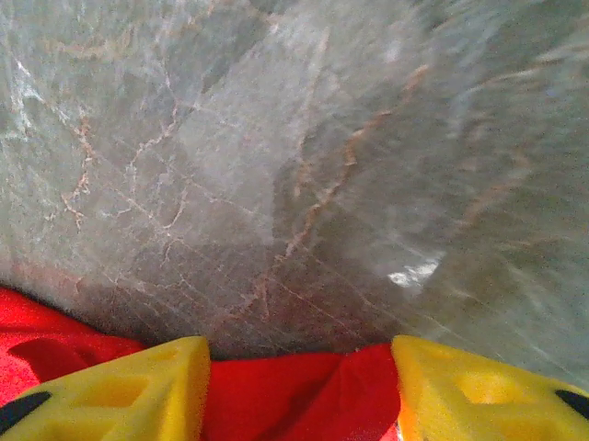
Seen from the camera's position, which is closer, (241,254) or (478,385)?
(478,385)

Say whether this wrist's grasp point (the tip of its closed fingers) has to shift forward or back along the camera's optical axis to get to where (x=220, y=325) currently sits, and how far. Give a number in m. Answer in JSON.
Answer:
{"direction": "forward", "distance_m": 0.029}

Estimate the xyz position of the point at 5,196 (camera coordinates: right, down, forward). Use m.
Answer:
(-0.113, -0.008, 0.137)

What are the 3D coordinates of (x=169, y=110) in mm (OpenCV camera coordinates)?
(-31, -26, 86)

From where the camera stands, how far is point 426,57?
60 mm

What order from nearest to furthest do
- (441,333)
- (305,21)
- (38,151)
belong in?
(305,21) → (441,333) → (38,151)

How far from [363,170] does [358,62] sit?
0.021 m

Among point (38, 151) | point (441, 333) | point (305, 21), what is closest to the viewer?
point (305, 21)

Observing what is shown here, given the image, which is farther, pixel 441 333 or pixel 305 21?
pixel 441 333

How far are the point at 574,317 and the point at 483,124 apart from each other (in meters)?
0.045

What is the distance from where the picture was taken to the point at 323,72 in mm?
68

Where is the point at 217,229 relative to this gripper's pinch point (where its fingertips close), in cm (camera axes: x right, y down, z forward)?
(-2.3, -3.2, 0.7)

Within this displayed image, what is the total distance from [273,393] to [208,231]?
0.160 feet

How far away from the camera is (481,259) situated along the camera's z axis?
0.074 meters

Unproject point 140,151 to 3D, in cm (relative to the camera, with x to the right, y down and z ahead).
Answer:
(-4.3, -1.8, 9.7)

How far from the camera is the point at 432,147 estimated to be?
0.219ft

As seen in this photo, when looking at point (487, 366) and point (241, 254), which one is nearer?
point (487, 366)

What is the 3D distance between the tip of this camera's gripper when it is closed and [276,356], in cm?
2.8

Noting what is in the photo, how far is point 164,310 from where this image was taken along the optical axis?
132 millimetres

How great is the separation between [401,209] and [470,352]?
4.1cm

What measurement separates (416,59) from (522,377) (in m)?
0.062

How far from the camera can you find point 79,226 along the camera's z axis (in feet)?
0.418

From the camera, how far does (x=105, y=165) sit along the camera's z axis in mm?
106

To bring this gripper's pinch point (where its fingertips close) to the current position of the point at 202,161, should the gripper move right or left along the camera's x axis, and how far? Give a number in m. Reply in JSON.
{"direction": "left", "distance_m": 0.025}

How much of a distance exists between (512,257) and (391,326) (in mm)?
35

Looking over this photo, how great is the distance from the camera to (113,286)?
0.139 meters

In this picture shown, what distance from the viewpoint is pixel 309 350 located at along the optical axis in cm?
11.0
